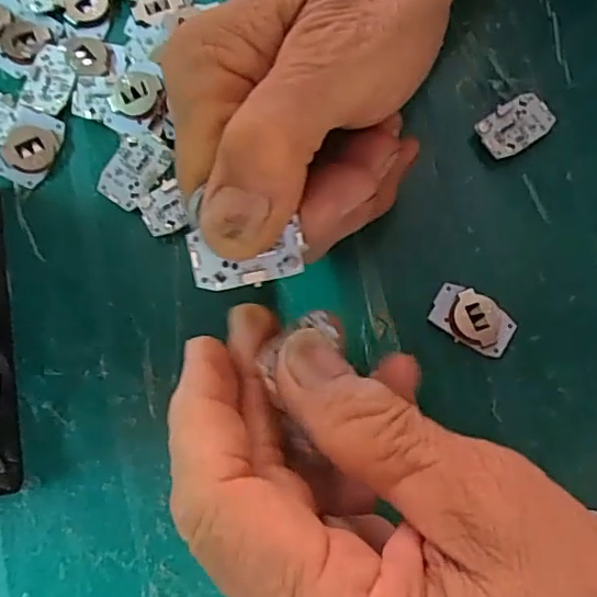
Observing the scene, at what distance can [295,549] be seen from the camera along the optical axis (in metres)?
0.127

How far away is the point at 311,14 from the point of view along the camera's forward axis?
15.6 centimetres

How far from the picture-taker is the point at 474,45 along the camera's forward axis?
0.847 feet

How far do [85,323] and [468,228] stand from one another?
147mm

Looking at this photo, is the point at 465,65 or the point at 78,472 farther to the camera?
the point at 465,65

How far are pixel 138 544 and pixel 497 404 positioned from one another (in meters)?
0.134

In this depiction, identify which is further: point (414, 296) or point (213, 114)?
point (414, 296)

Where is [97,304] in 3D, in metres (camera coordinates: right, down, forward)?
(-0.075, 0.002, 0.233)

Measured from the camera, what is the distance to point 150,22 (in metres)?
0.254

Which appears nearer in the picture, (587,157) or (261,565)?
(261,565)

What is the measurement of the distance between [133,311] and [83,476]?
0.061 m

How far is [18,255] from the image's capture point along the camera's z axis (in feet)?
0.777

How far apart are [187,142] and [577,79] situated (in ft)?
0.577

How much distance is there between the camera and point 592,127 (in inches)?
9.76

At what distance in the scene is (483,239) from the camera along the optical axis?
0.238 meters

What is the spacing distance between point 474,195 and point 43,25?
187 mm

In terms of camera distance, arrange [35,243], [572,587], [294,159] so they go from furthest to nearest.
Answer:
[35,243], [294,159], [572,587]

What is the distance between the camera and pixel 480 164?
247mm

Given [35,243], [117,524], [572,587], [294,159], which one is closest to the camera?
[572,587]

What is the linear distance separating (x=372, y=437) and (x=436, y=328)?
0.302 feet

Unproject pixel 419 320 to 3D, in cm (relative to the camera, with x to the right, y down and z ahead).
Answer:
(4.4, 0.8, 23.0)

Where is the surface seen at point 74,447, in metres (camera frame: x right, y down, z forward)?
(-0.079, 0.053, 0.222)

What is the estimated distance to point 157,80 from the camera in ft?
0.778
